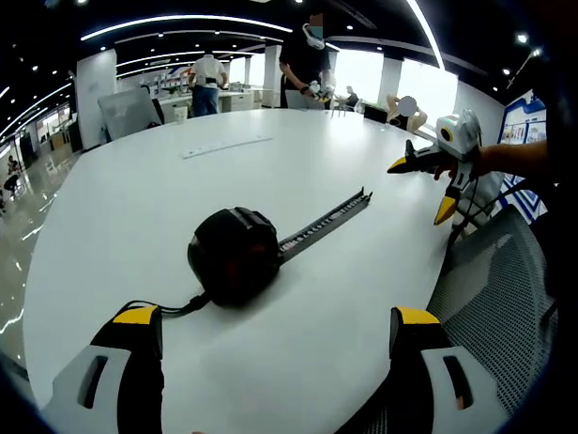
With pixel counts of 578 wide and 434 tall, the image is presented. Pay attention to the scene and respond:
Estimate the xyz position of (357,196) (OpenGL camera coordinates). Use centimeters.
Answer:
(12.9, 3.8, -35.4)

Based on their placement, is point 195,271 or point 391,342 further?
point 195,271

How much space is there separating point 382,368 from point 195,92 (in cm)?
330.7

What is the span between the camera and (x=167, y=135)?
64.6 centimetres

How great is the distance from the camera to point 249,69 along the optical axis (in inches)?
209.81

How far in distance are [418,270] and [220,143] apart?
1.973ft

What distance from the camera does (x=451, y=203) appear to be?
0.228 m

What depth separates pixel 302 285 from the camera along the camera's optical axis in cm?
21.7

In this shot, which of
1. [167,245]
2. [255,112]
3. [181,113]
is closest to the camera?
[167,245]

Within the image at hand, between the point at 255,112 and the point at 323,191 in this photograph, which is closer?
the point at 323,191

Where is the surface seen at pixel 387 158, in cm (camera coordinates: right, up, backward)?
(36.7, 21.7, -64.8)

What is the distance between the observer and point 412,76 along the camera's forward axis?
3.415 meters

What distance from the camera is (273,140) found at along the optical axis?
620 mm

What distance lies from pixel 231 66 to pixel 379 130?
679.2 cm

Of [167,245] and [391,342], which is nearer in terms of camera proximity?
[391,342]

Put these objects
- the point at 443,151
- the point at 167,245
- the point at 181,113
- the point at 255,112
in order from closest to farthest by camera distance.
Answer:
the point at 167,245
the point at 443,151
the point at 181,113
the point at 255,112

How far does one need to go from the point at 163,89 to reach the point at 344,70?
5209 millimetres

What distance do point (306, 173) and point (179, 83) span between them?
6074mm

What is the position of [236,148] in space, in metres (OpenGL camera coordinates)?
(-0.149, 0.197, -0.537)

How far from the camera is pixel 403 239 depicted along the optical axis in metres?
0.296

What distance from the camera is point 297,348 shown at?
0.523 feet

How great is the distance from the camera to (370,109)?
61.08 inches

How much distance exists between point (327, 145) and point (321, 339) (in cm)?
61.6
